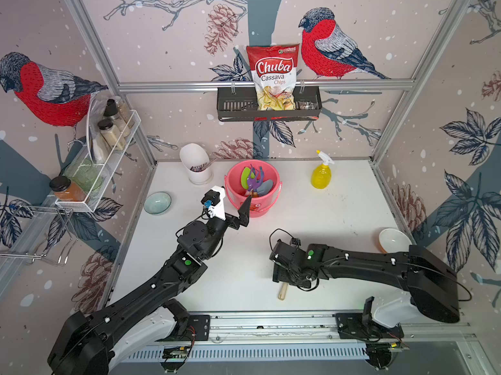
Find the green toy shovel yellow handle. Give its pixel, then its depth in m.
(244, 176), 0.998 m
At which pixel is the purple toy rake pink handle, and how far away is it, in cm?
(256, 176), 97.9 cm
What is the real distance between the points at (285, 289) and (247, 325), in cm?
17.0
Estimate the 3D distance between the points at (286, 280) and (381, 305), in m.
0.259
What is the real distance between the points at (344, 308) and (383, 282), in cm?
36.1
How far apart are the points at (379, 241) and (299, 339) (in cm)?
45.5
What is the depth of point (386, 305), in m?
0.583
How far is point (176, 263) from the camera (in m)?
0.572
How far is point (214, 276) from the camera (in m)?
0.861
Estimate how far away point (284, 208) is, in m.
1.052
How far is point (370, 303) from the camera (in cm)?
66.3
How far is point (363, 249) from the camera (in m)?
0.913
